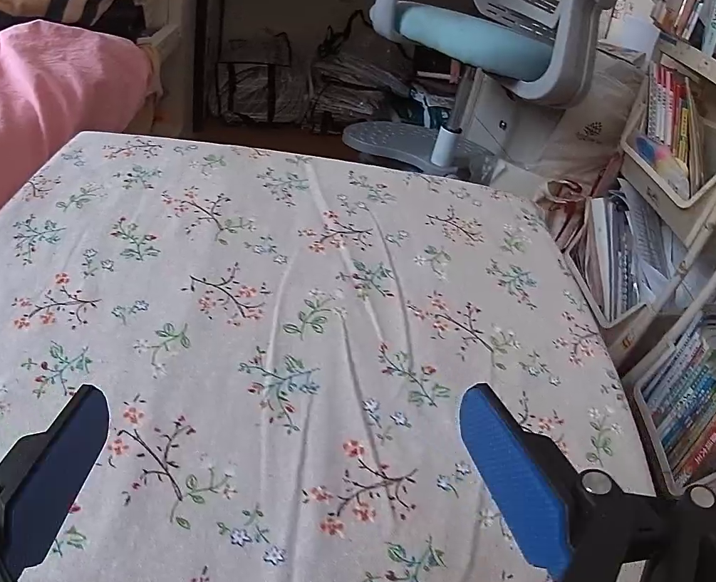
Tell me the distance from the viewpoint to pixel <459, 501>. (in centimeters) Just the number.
21.1

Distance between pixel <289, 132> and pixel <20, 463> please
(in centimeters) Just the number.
144.9

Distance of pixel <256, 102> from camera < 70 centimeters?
No

